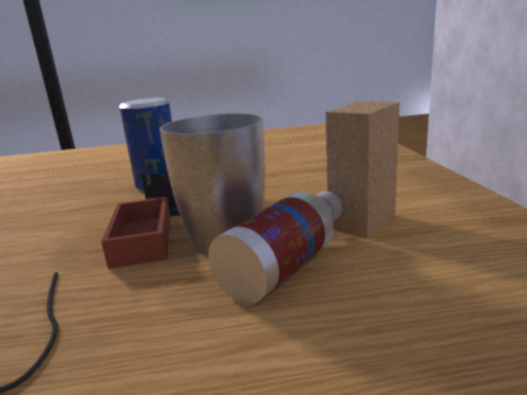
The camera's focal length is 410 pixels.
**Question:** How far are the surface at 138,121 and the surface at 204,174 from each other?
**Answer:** approximately 23.6 centimetres

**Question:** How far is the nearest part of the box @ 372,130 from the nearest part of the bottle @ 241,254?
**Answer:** approximately 0.4 centimetres

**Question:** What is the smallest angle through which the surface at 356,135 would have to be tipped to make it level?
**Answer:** approximately 90 degrees

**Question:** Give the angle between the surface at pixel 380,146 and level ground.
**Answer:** approximately 90 degrees

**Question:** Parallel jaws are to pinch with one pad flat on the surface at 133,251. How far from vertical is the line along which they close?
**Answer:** approximately 90 degrees

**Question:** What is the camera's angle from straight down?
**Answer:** approximately 69 degrees

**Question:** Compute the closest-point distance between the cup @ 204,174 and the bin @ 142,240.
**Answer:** approximately 1.8 centimetres

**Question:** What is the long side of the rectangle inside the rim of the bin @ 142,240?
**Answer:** approximately 9.0 centimetres

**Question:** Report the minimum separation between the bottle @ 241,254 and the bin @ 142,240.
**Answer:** approximately 7.5 centimetres

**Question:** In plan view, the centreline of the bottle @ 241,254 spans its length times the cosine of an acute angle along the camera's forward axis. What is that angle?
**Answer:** approximately 39 degrees

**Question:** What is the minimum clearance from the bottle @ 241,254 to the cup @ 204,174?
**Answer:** approximately 1.2 centimetres

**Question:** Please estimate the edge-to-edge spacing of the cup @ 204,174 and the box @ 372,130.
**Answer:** approximately 5.9 centimetres

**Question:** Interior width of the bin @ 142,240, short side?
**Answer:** approximately 4.5 centimetres

